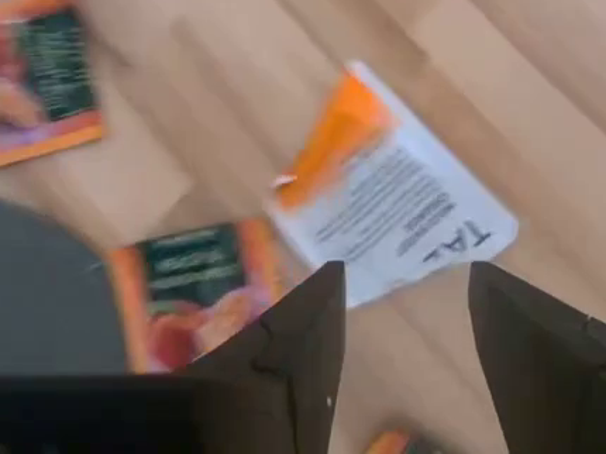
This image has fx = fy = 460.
To be level with the white Tazo sachet at (379,206), the gripper must still advance 5.2 centimetres.
The lateral offset of the white Tazo sachet at (379,206) from the gripper fingertips is 0.6 centimetres left.
